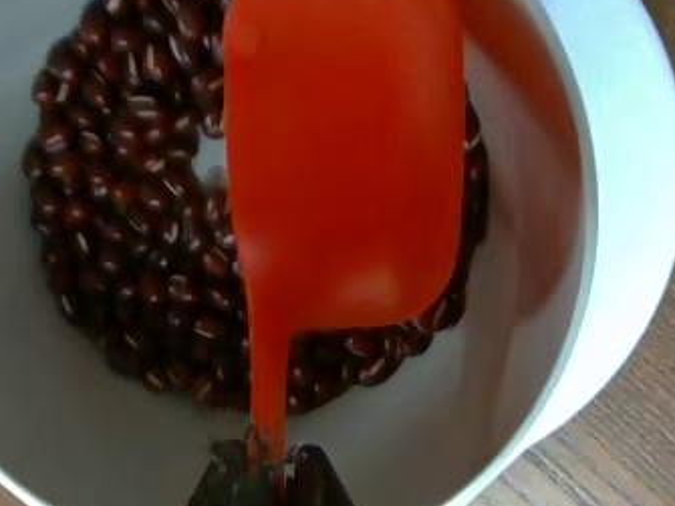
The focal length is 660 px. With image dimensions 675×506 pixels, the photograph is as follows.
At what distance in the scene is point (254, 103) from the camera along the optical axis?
0.292ft

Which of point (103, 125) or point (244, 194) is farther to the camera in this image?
point (103, 125)

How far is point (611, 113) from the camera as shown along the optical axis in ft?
0.426

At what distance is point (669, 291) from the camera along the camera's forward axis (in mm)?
176

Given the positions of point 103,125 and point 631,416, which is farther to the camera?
point 631,416

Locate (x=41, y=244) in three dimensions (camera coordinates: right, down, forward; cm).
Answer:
(-6.8, -0.2, 14.4)

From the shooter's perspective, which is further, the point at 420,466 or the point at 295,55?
the point at 420,466

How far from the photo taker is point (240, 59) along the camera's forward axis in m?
0.089

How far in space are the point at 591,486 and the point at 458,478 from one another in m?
0.099

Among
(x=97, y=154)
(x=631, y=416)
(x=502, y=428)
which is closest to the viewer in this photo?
(x=502, y=428)

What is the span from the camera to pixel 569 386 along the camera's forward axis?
14.9cm

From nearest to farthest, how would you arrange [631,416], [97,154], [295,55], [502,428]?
[295,55], [502,428], [97,154], [631,416]

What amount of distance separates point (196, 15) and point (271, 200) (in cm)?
5.9

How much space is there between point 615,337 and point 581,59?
58 mm

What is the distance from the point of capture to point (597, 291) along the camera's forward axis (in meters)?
0.139

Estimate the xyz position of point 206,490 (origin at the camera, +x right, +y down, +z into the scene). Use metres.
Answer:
(-0.015, 0.028, 0.075)

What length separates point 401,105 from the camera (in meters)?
0.090

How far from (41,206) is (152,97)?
35 mm

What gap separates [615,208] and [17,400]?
12.6cm

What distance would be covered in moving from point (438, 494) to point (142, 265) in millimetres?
77

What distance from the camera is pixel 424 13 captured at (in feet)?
0.295

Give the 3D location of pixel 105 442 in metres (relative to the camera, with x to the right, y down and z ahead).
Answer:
(-0.048, 0.039, 0.132)

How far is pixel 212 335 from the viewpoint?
0.141 m
